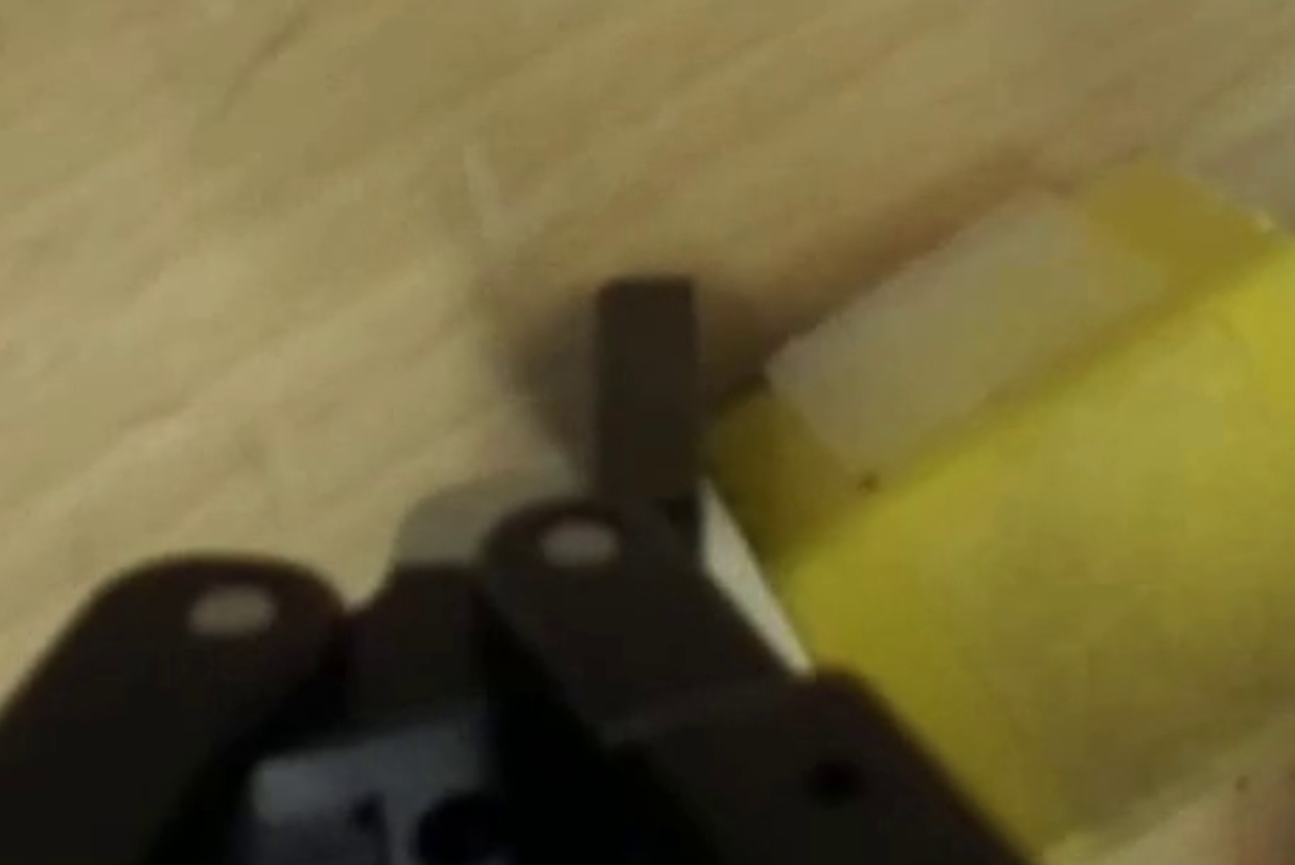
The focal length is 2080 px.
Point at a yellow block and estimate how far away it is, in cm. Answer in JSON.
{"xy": [1151, 537], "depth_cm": 13.3}
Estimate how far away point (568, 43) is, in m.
0.148
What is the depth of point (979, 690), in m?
0.133
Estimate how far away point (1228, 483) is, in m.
0.134
